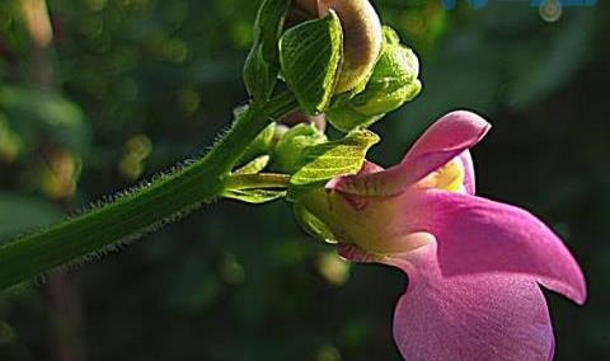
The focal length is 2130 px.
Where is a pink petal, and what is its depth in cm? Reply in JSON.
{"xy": [493, 239], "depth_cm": 14.3}
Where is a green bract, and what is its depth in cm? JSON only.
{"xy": [380, 87], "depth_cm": 15.6}
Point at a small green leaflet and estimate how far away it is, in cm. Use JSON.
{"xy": [313, 61], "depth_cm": 15.1}
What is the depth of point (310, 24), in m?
0.151
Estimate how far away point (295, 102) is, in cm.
15.4
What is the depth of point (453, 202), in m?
0.150
